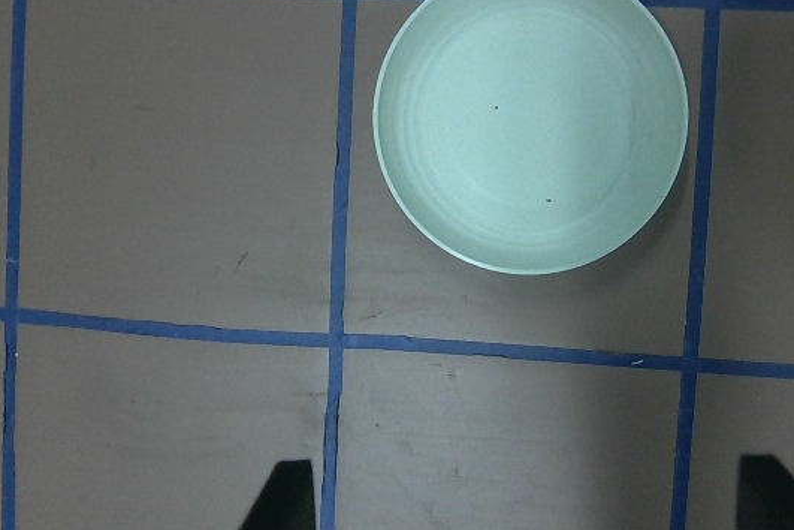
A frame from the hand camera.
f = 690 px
Right now, the pale green plate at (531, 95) is 13 inches from the gripper tips.
